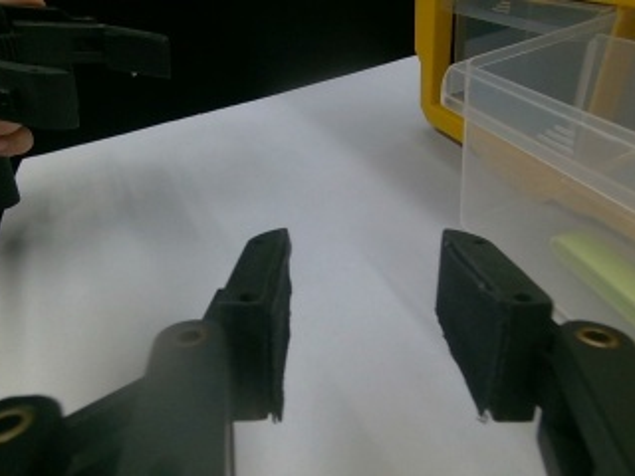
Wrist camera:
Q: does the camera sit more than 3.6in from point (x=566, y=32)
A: Yes
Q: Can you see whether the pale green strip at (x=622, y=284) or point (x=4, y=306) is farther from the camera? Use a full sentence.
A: Of the two, the pale green strip at (x=622, y=284) and point (x=4, y=306), the farther is point (x=4, y=306).
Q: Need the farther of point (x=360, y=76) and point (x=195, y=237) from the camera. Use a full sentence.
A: Between point (x=360, y=76) and point (x=195, y=237), the one lying at greater depth is point (x=360, y=76).
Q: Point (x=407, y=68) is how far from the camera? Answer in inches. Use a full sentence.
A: Point (x=407, y=68) sits 17.7in from the camera.
